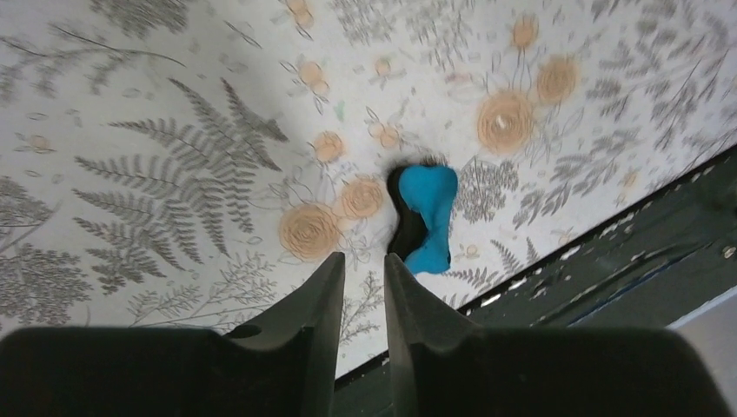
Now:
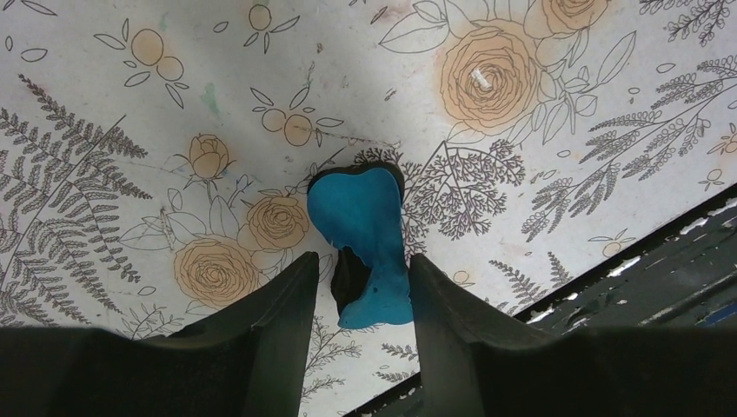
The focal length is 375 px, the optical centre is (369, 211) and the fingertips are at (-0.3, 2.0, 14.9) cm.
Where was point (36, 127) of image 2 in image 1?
[218, 112]
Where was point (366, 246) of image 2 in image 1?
[427, 215]
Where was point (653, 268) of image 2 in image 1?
[586, 256]
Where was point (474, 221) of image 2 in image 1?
[485, 211]
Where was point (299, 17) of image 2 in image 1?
[405, 72]
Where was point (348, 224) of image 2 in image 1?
[419, 199]
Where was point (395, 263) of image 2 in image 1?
[443, 230]
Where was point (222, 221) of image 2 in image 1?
[324, 192]
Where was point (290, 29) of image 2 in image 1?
[399, 77]
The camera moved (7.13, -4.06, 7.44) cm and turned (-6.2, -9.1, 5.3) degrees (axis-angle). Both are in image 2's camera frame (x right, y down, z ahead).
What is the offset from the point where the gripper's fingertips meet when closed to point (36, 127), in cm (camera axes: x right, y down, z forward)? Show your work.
In image 1: (218, 112)
Lens distortion: small
With the camera's turn undone = (218, 112) rotated by (6.2, 9.1, -5.3) degrees = (270, 85)
Parallax in x = 270 - 36 = 234 px
Pixels from centre = 270 - 369 = -99 px
Depth = (focal length · move right - pixels from centre · move ahead) / parallax = (375 · 7.13 - (-99) · 7.44) / 234 = (2673.75 - (-736.56)) / 234 = 3410.31 / 234 = 14.6 cm
Right of the camera ≈ -13.2 cm
Down from the camera ≈ -3.3 cm
From the fingertips = (right, down, depth) - fingertips = (-13.2, -3.3, 14.6) - (-0.3, 2.0, 14.9) = (-12.9, -5.3, -0.3) cm
Between the fingers? no
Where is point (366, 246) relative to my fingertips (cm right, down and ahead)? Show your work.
In image 1: (427, 215)
Lens distortion: small
With the camera's turn undone = (427, 215) rotated by (6.2, 9.1, -5.3) degrees = (489, 165)
Parallax in x = 489 - 366 = 123 px
Pixels from centre = 489 - 369 = 120 px
Depth = (focal length · move right - pixels from centre · move ahead) / parallax = (375 · 7.13 - 120 · 7.44) / 123 = (2673.75 - 892.8) / 123 = 1780.95 / 123 = 14.5 cm
Right of the camera = (x - centre x) · depth / focal length = (366 - 369) · 14.5 / 375 = -0.1 cm
Down from the camera = (y - centre y) · depth / focal length = (246 - 211) · 14.5 / 375 = 1.4 cm
From the fingertips = (right, down, depth) - fingertips = (-0.1, 1.4, 14.5) - (-0.3, 2.0, 14.9) = (0.2, -0.6, -0.4) cm
Between the fingers? yes
